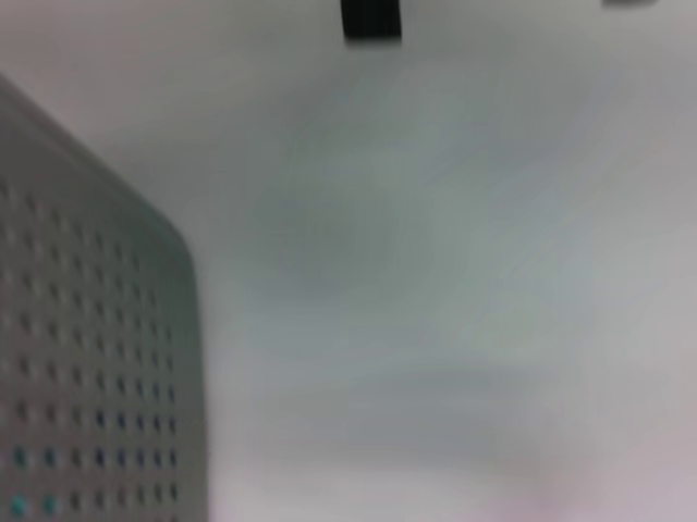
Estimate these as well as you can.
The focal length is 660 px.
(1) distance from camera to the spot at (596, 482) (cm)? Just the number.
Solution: 21.5
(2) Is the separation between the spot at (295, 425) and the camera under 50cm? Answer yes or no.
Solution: yes
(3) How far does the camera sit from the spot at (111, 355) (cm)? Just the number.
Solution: 18.9
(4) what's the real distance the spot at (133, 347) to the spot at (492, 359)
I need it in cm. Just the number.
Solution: 12.0
